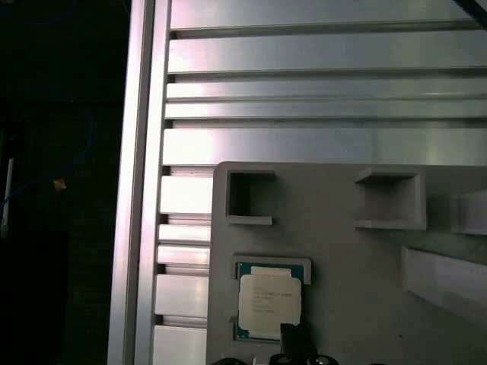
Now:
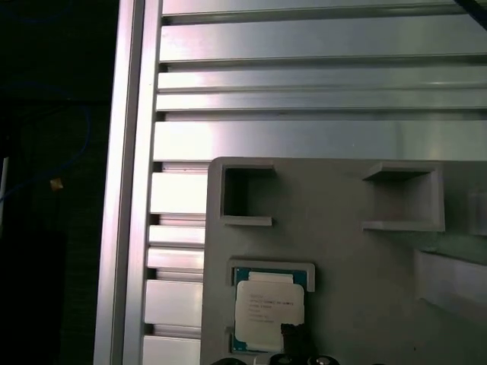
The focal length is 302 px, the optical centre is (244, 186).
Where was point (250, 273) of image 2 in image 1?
[252, 267]
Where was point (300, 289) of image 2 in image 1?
[298, 282]
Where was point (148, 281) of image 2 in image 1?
[158, 276]
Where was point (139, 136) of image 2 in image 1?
[149, 142]
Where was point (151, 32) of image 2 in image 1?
[160, 45]
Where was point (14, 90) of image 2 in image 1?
[17, 91]
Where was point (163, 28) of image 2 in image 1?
[171, 42]
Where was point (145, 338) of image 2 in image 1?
[156, 327]
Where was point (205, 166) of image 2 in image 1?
[211, 170]
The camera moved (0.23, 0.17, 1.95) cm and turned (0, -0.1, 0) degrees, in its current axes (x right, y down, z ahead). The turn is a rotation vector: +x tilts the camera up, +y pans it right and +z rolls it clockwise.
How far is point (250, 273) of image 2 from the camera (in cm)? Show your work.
Same point in image 1: (252, 267)
Lens distortion: small
Corrected for the turn = (252, 267) rotated by (0, 0.1, 0) degrees = (253, 267)
Disparity in y = 267 − 273 = -6 px, too small to triangulate
Depth by eye ≈ 19.5 cm
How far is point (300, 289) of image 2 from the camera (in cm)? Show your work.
Same point in image 1: (298, 282)
Lens distortion: small
Corrected for the turn = (298, 282) rotated by (0, 0.1, 0) degrees = (299, 282)
Disparity in y = 282 − 289 = -7 px, too small to triangulate
Depth by eye ≈ 19.0 cm
